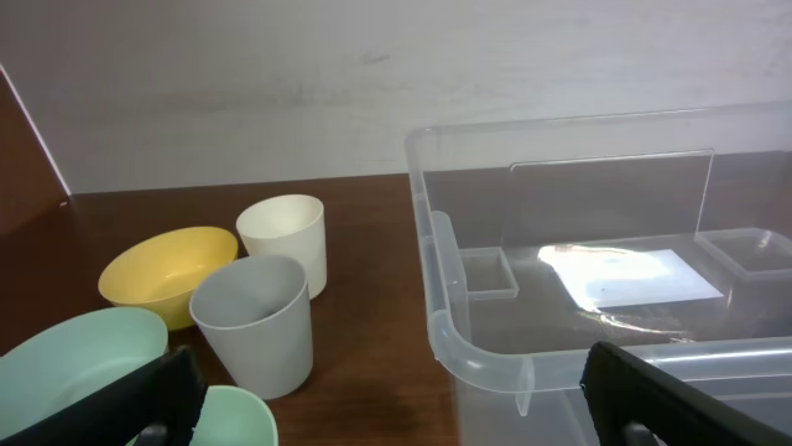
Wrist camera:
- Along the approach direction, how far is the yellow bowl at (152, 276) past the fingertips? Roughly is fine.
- 265 mm.
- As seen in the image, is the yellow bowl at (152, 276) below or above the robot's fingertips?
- Above.
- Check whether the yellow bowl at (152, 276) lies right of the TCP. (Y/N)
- N.
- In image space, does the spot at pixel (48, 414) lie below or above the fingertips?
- Below.
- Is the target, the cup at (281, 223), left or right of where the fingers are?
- Left.
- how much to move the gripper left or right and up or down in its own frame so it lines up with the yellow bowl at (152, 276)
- Left: 246 mm / down: 152 mm.
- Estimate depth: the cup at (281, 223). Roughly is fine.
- 378 mm.
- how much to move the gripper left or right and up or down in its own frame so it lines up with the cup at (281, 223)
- Left: 109 mm / down: 94 mm.
